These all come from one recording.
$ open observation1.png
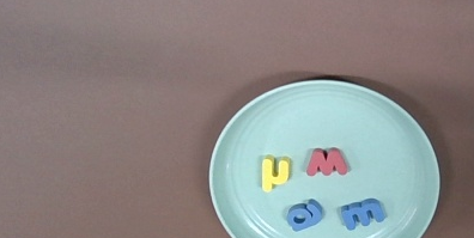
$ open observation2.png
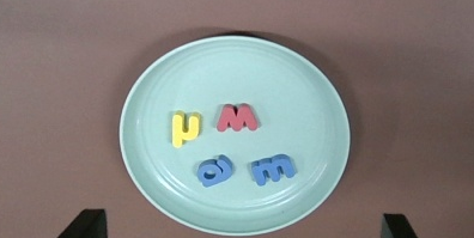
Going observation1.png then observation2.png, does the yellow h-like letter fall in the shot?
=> no
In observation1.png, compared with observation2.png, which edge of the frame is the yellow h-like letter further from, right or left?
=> left
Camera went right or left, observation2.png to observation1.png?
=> left
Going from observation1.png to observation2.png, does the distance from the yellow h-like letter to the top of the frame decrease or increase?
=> decrease
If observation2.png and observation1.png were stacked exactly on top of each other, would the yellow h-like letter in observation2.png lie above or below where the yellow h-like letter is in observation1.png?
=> above
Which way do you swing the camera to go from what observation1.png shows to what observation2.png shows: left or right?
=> right
